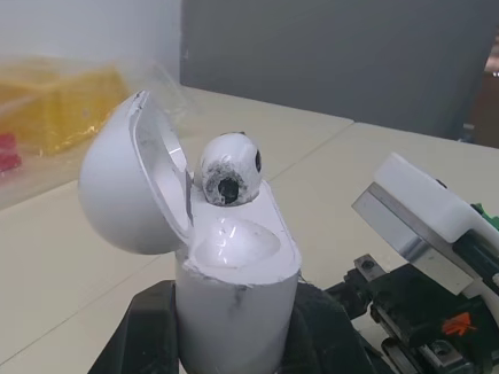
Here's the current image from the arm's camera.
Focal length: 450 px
Measure the straight-line distance from the earbud located at (229,160) to the case lid located at (135,179). Use inches. Reply in plain English.
Answer:
Measured in 3D, the distance from the earbud located at (229,160) to the case lid located at (135,179) is 0.8 inches.
Let me know the length of the case lid located at (135,179). Use inches. Reply in plain English.
Answer:
The length of the case lid located at (135,179) is about 1.1 inches.
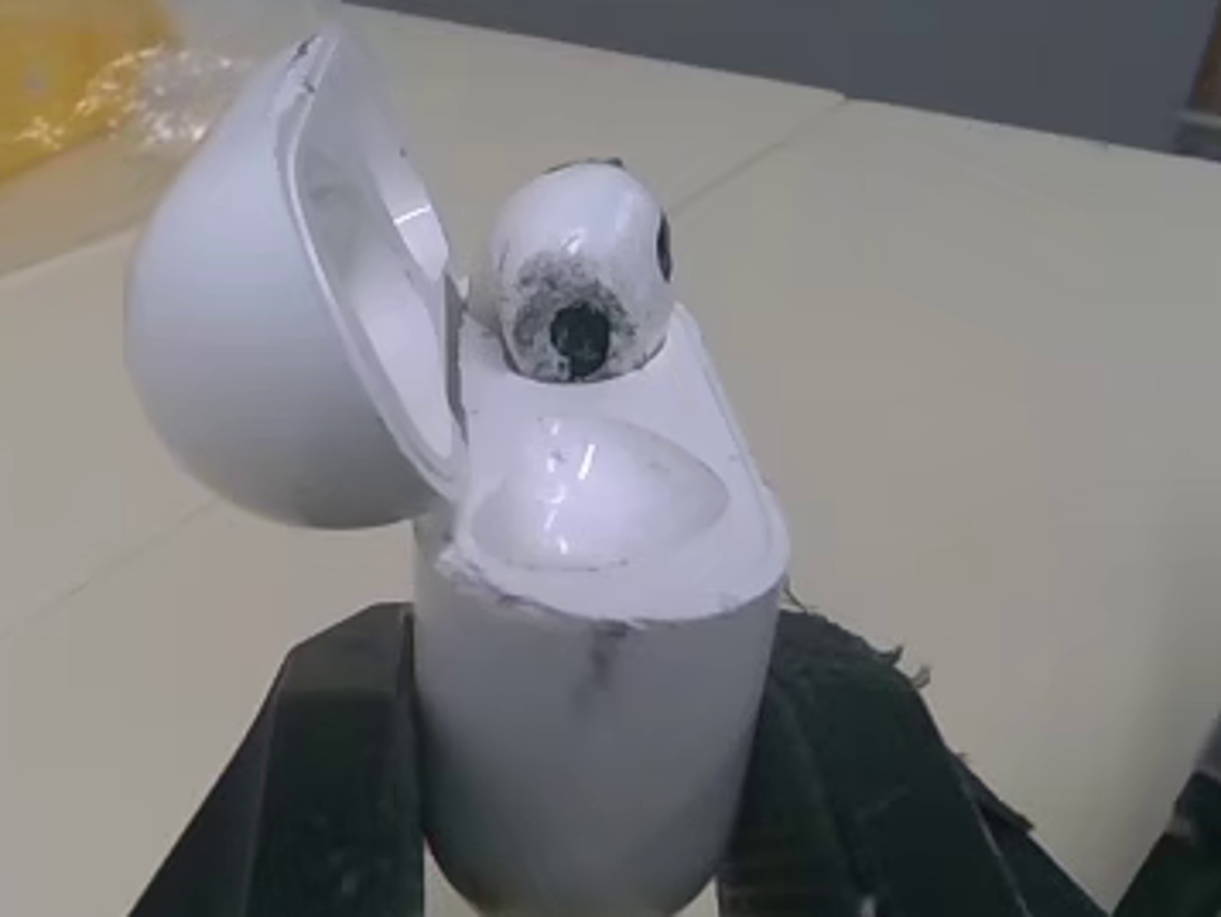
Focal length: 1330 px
Measure the straight-line distance from the case lid located at (295,302) to the white plastic earbud case located at (600,528). Use inches. Reply in plain English.
Answer:
Measured in 3D, the distance from the case lid located at (295,302) to the white plastic earbud case located at (600,528) is 0.8 inches.
